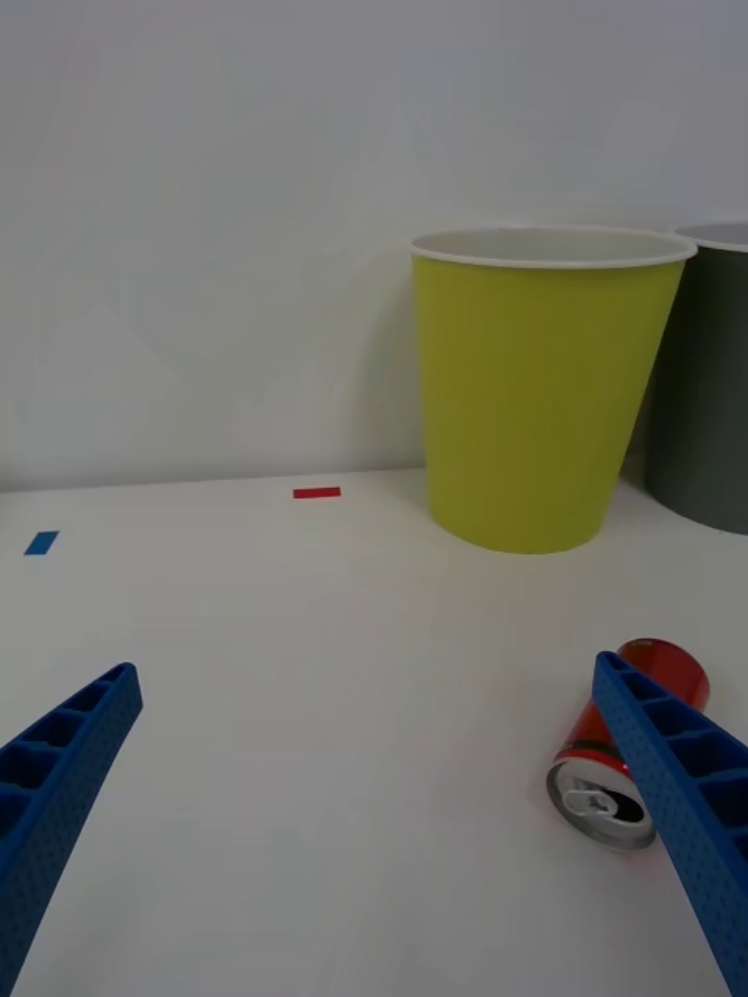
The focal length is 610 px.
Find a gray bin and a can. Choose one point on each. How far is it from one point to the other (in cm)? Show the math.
Gray bin: at (697, 452), depth ≈ 51.5 cm
Can: at (588, 776), depth ≈ 28.2 cm
Gap in the image plane ≈ 24.3 cm
Depth gap = 51.5 − 28.2 = 23.3 cm
Straight-line distance = √(gap in the image plane² + depth gap²) = √(24.3² + 23.3²) = 33.7 cm
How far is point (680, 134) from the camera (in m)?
0.514
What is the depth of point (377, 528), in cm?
54.1
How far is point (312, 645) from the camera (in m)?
0.414
